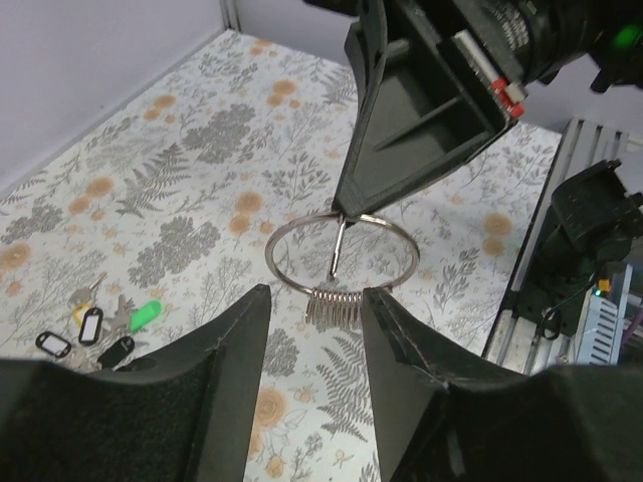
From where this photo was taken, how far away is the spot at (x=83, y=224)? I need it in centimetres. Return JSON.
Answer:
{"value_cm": 55.5}
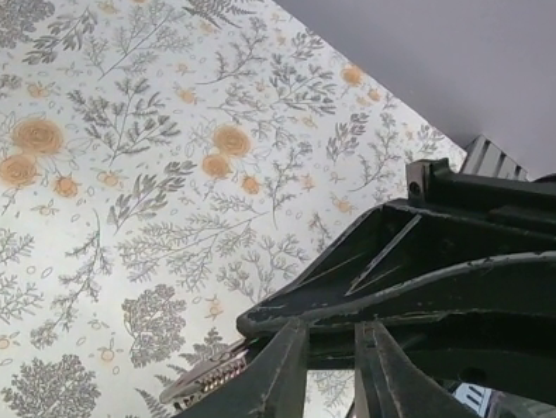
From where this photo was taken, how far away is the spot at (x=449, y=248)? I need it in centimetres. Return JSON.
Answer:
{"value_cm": 19.0}
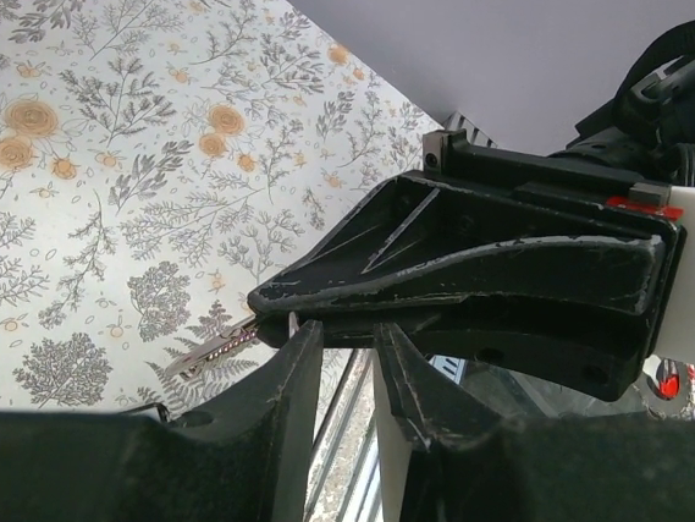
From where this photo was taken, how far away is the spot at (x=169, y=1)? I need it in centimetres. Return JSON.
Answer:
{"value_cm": 55.9}
